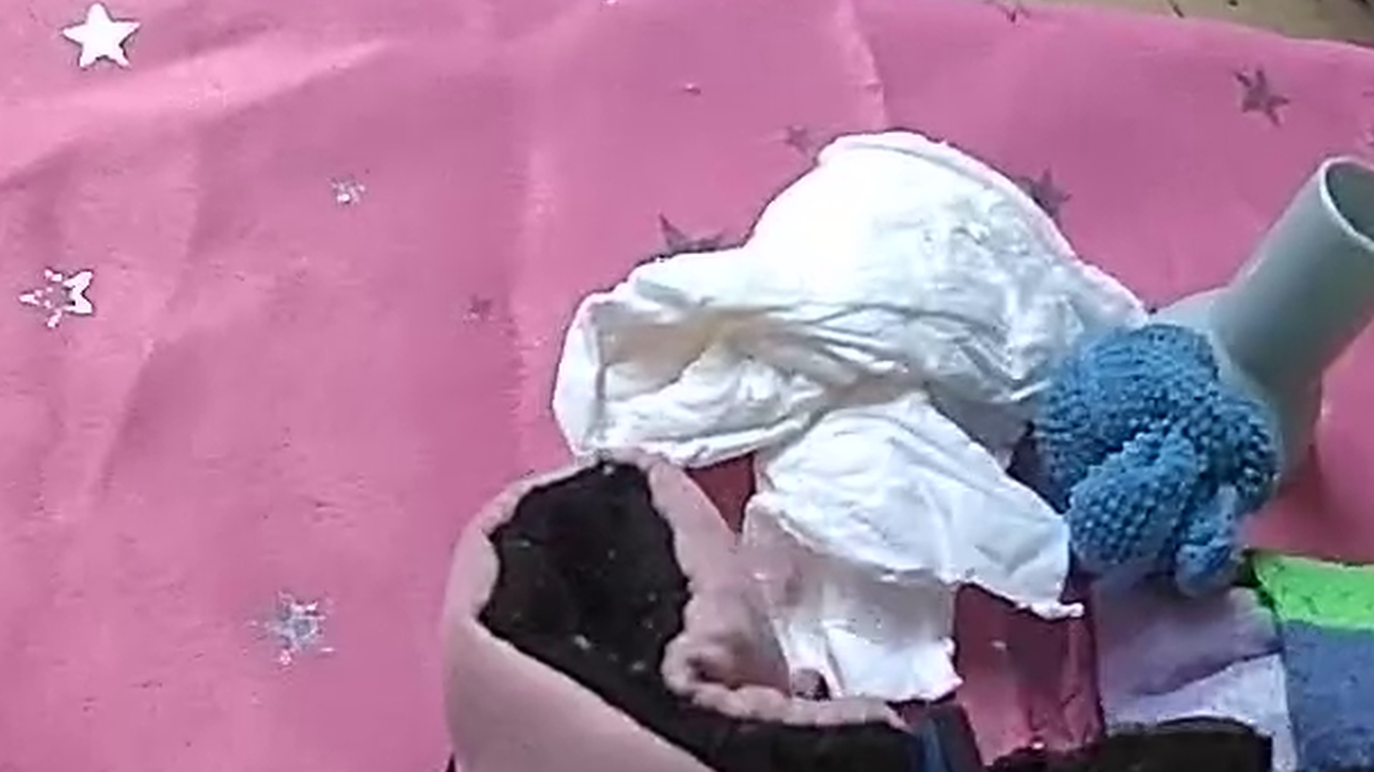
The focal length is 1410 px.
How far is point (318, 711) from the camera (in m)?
0.151
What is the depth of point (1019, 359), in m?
0.180
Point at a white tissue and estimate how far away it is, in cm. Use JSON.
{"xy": [884, 334], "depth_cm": 17.2}
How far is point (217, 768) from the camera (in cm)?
14.5
